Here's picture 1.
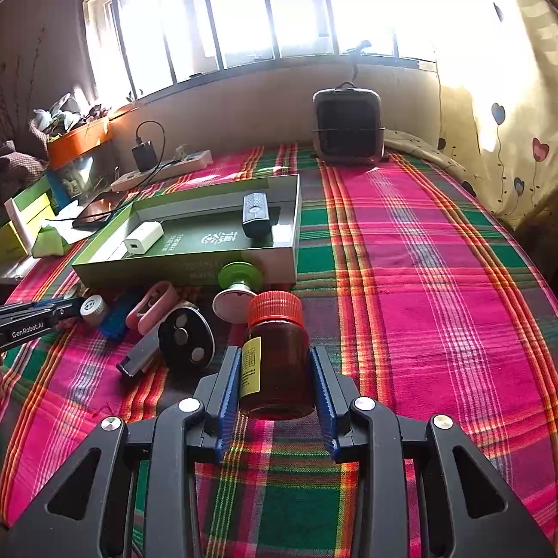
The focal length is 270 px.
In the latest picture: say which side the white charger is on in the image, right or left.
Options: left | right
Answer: left
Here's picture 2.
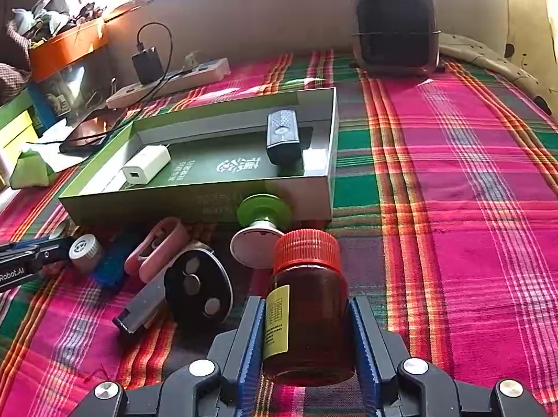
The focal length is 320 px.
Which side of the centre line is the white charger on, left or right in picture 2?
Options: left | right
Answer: left
